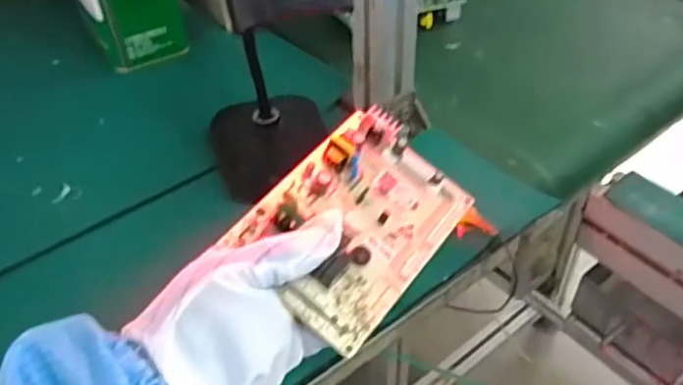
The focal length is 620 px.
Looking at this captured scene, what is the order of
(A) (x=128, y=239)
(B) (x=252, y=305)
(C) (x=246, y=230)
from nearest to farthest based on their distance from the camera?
(B) (x=252, y=305), (C) (x=246, y=230), (A) (x=128, y=239)

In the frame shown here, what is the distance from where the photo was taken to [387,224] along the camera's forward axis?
0.39 metres

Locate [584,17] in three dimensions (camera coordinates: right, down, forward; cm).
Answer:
(27.4, -19.7, 69.5)

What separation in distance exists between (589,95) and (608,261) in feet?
0.61

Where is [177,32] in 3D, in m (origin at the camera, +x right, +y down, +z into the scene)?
(-0.182, -0.176, 0.682)

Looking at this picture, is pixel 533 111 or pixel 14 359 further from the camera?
pixel 533 111

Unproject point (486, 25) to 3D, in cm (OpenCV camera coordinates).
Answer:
(16.3, -18.9, 69.7)

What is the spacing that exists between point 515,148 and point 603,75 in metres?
0.14

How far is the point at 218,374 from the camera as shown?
309 millimetres

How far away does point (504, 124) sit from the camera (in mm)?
578

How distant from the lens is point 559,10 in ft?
2.33

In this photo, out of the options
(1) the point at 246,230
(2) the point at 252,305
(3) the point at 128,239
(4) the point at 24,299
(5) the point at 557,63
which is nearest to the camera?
(2) the point at 252,305

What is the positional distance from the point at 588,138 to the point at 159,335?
423 mm

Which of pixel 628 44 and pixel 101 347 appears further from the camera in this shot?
pixel 628 44

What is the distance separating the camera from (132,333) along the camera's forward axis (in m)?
0.30

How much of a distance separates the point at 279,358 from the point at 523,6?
1.812ft

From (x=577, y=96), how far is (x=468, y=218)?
216 mm

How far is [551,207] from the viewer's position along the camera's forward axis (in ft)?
1.55

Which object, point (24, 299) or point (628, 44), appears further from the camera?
point (628, 44)

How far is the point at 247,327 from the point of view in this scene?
31.7cm

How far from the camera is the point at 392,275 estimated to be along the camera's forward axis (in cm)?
37.1

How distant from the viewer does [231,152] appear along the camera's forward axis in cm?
55.3

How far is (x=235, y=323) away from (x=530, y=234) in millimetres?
262
